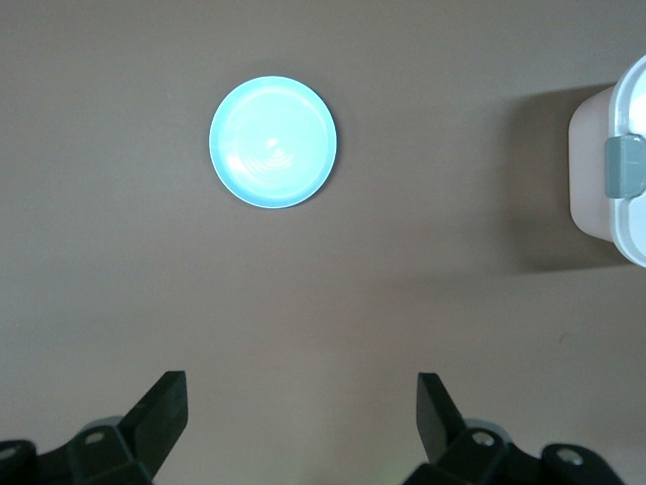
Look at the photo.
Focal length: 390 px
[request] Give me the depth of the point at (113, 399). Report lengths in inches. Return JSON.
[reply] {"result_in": 25.8}
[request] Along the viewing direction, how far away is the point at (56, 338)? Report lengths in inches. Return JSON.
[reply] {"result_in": 25.4}
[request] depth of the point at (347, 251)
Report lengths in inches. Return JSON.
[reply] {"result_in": 23.4}
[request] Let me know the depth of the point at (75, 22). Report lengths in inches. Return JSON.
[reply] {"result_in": 22.3}
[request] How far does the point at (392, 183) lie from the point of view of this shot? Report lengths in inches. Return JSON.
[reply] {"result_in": 22.7}
